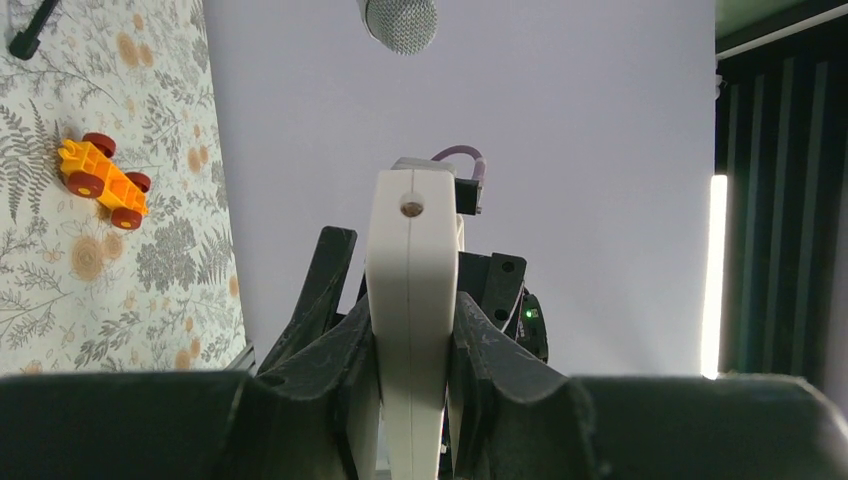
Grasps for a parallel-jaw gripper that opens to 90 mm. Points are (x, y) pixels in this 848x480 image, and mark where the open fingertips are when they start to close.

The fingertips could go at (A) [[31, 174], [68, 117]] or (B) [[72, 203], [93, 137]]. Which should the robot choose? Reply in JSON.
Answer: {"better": "B", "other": "slips"}

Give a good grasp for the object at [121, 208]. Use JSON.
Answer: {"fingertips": [[107, 227], [125, 169]]}

